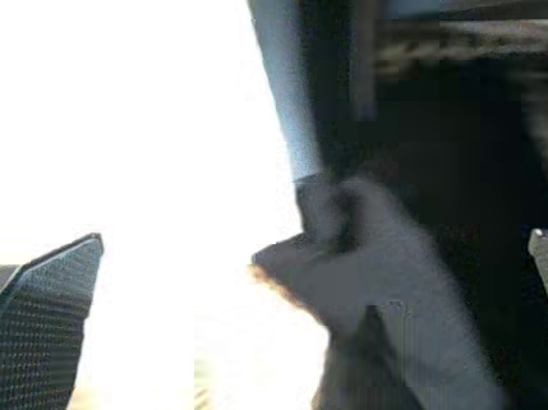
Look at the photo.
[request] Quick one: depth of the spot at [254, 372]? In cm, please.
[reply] Close to 20.8 centimetres.
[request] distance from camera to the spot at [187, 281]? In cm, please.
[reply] 23.3 centimetres or so.
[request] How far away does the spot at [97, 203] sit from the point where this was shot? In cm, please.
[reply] About 24.5 centimetres.
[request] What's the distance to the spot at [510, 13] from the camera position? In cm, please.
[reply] Roughly 41.4 centimetres from the viewpoint.
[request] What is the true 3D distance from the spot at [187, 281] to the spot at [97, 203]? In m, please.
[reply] Roughly 0.060 metres.
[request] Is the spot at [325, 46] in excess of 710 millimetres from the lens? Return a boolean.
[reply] false
